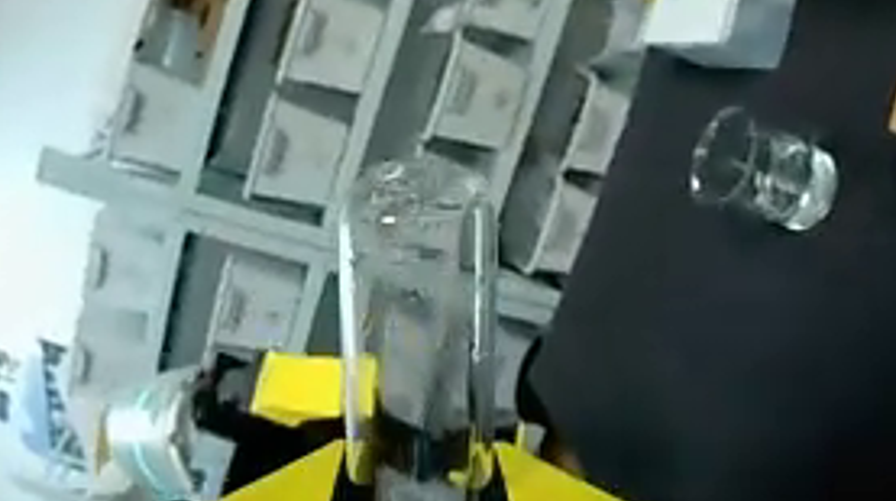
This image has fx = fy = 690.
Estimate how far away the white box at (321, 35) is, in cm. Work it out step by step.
Physical span ≈ 24.4 cm
Opposite edges: (289, 26), (375, 52)
Span in pixels = sqrt((375 - 289)^2 + (52 - 26)^2) = 90 px
Distance = focal length * physical span / span in pixels = 690 * 24.4 / 90 = 187.1 cm
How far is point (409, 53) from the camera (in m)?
2.07
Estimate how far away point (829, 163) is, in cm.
39.6
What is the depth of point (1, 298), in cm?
231.5
